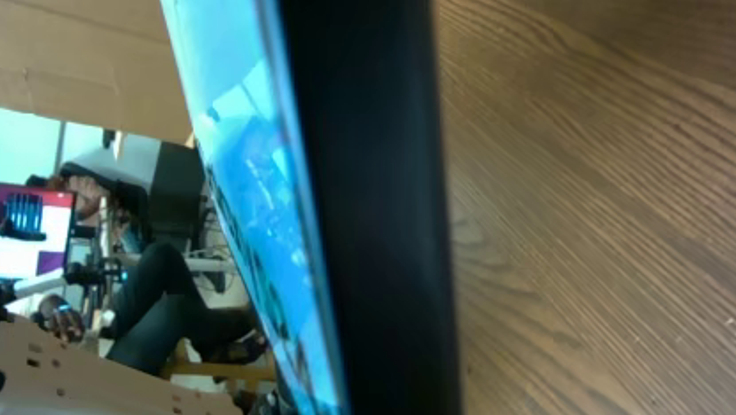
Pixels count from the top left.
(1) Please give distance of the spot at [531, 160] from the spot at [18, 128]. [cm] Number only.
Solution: 341.5
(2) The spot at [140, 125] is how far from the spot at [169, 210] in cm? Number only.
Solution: 254.3
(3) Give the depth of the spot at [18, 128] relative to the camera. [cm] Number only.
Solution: 309.0
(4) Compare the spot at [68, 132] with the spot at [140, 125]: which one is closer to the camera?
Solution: spot at [140, 125]
